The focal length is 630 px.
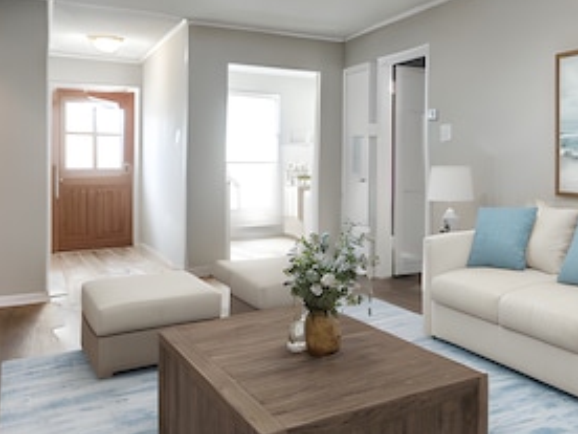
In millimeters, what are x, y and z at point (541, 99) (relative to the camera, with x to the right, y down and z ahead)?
(1769, -820, 4128)

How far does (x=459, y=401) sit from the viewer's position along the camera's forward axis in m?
2.14

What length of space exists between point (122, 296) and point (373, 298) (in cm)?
225

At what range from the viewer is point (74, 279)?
7.17 metres

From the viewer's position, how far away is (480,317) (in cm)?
359

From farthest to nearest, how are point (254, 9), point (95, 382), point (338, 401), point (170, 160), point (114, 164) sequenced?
point (114, 164), point (170, 160), point (254, 9), point (95, 382), point (338, 401)

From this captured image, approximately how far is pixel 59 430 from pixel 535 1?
3.78 metres

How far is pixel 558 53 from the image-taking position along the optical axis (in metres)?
3.91

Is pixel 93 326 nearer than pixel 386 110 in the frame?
Yes

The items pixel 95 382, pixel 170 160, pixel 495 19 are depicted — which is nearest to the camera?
pixel 95 382

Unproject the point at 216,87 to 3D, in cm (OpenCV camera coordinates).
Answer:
(-71, -136, 673)

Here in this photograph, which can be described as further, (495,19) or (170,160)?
(170,160)

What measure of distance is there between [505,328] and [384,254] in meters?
3.11

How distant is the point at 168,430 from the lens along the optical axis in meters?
2.83

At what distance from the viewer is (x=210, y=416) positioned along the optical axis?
2337 millimetres

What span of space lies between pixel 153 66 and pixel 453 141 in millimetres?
4652

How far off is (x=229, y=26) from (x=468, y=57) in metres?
2.83

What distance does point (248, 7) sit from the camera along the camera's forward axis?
5.91 metres

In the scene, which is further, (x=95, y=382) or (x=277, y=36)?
(x=277, y=36)

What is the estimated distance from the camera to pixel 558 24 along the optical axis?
392cm

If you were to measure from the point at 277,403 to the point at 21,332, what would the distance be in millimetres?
3491

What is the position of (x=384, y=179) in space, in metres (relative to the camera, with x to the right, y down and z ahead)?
(1.00, -0.39, 6.47)

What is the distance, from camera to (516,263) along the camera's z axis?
3.84m
